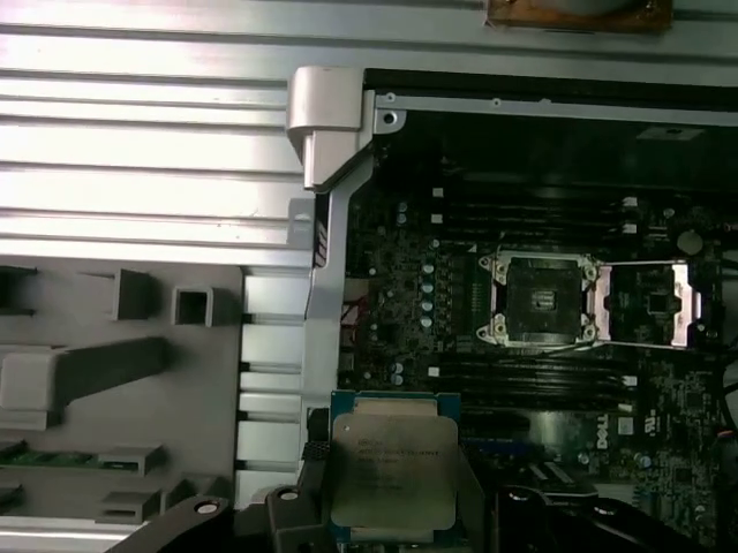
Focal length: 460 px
The cpu at x=392, y=470 and the motherboard at x=404, y=289: which one is nearer to the camera? the cpu
Please identify which of the socket at x=542, y=297 and the point at x=535, y=119 is nearest the camera. the point at x=535, y=119
In this picture, how far from the camera is the point at x=29, y=400 in mm? 230 mm
